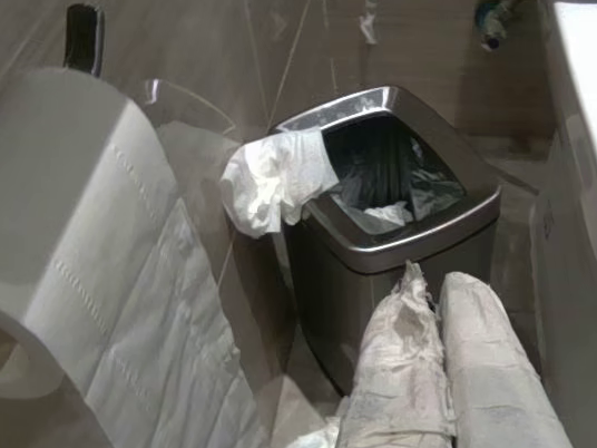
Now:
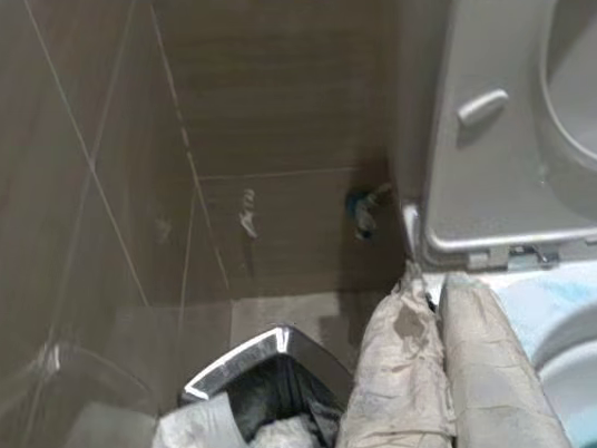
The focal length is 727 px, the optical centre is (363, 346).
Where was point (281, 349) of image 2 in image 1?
[386, 107]
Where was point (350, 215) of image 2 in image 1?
[478, 26]
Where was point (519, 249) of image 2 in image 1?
out of view
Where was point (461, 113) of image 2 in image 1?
out of view
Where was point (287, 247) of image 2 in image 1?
[406, 67]
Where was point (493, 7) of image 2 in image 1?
out of view
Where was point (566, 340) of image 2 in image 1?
out of view
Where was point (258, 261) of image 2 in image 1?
[373, 81]
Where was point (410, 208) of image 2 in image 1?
out of view
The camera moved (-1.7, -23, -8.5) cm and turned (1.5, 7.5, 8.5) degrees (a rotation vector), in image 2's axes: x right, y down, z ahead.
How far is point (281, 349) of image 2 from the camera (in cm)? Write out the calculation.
In image 1: (386, 107)
Lens distortion: small
Corrected for the turn = (386, 107) rotated by (-1.5, -7.5, -8.5) degrees = (257, 132)
Shift in y = 132 - 349 = -217 px
Pixels from centre = 132 - 346 = -214 px
Depth = (focal length × move down - pixels from centre × move ahead) / shift = (727 × (-23) - (-214) × (-8.5)) / (-217) = (-16721 - 1819) / (-217) = -18540 / (-217) = 85.4 cm
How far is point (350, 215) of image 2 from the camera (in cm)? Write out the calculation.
In image 1: (478, 26)
Lens distortion: small
Corrected for the turn = (478, 26) rotated by (-1.5, -7.5, -8.5) degrees = (335, 45)
Shift in y = 45 - 215 = -170 px
Pixels from centre = 45 - 346 = -301 px
Depth = (focal length × move down - pixels from centre × move ahead) / shift = (727 × (-23) - (-301) × (-8.5)) / (-170) = (-16721 - 2558.5) / (-170) = -19279.5 / (-170) = 113.4 cm
